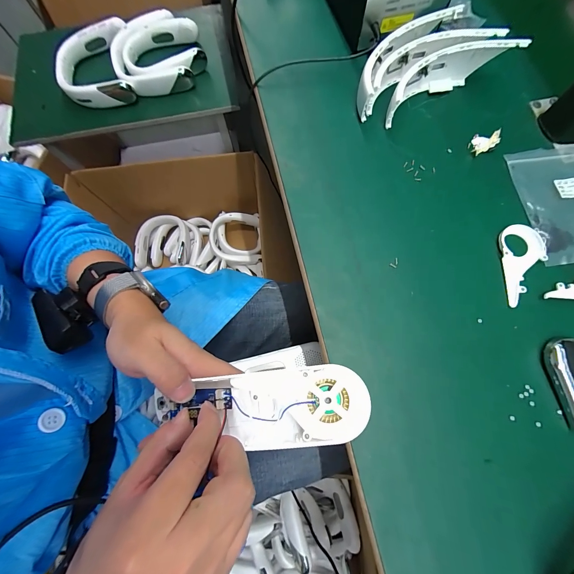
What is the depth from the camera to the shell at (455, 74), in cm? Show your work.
Opposite edges: (384, 122), (530, 38)
Real size across the view: about 21.3 cm
Size in pixels = sqrt((530 - 384)^2 + (122 - 38)^2) = 168 px
Focal length: about 270 px
Distance = focal length * real size / size in pixels = 270 * 21.3 / 168 = 34.2 cm
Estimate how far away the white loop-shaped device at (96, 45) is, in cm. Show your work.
Opposite edges: (105, 19), (105, 109)
Real size across the view: about 23.6 cm
Size in pixels = 109 - 19 = 90 px
Distance = focal length * real size / size in pixels = 270 * 23.6 / 90 = 70.8 cm
